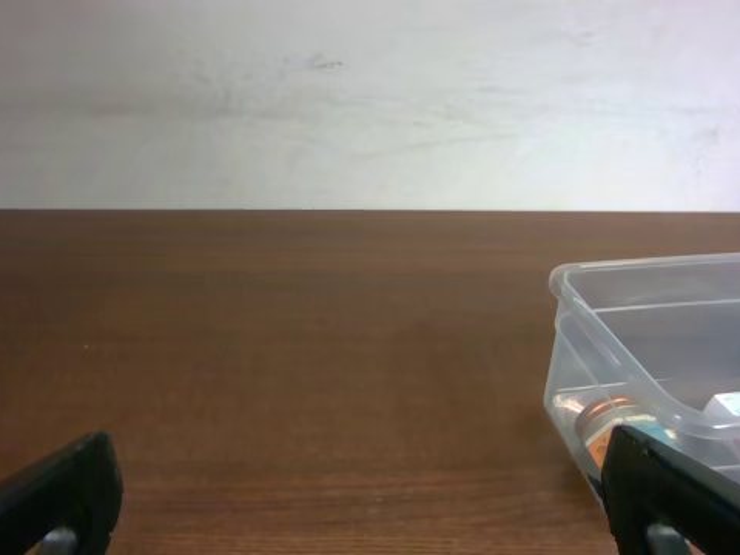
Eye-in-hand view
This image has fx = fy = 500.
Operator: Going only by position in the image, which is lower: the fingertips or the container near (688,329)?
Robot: In the image, the fingertips appear lower than the container near (688,329).
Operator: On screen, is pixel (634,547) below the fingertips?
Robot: Yes.
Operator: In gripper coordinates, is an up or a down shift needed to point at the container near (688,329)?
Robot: It's down.
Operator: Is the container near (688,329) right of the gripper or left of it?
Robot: Looks like right.
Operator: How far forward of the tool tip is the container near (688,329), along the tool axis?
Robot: Looks like 21.5 centimetres.
